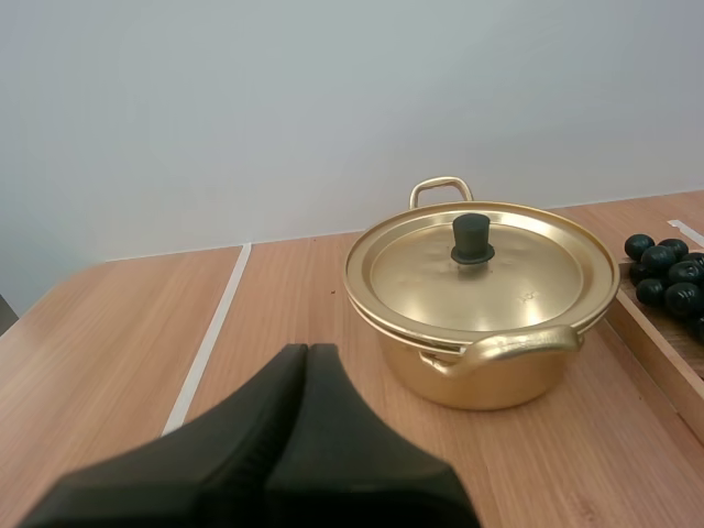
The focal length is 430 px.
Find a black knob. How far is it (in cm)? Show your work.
Position in the image: (472, 238)
Endpoints: (473, 213), (473, 264)
Span in the image = 264 − 213 = 51 px
True span ≈ 3.2 cm
Distance from the camera = focal length × true span ÷ span in the image = 430 × 3.2 ÷ 51 = 27.0 cm
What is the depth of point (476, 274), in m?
0.263
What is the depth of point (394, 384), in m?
0.296
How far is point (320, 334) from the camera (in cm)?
35.2
